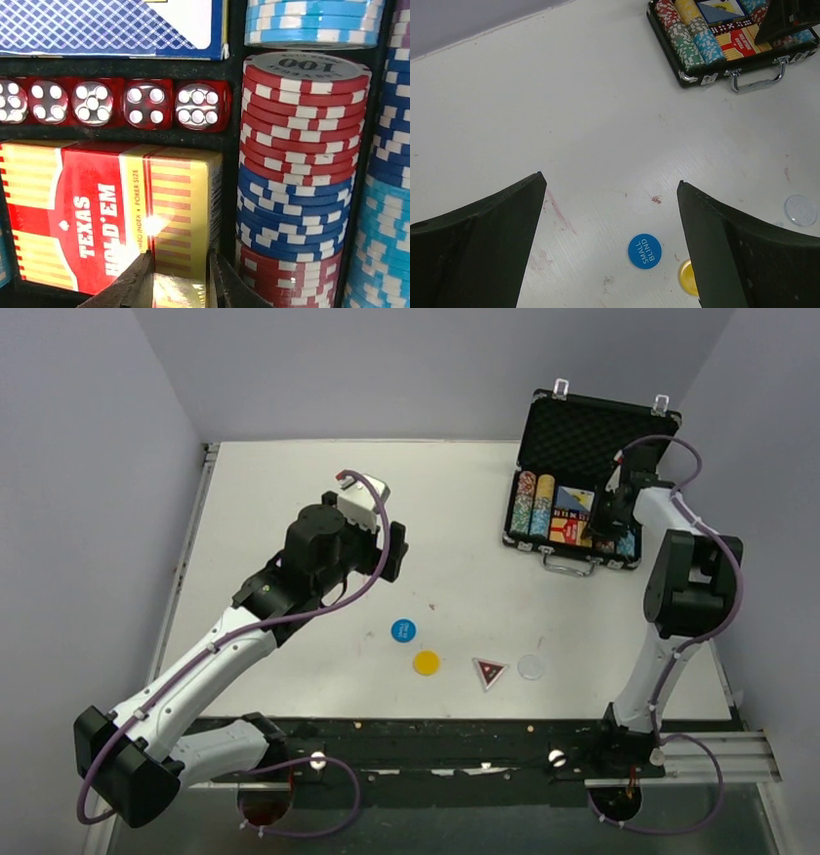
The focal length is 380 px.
Lateral shift needed to align the end effector with the red deck seen at (106,219)? Report lengths in m.
left 0.029 m
If we only count the gripper's forward direction, how far is the red deck seen at (106,219) from the fingertips? Report lengths in m.
0.014 m
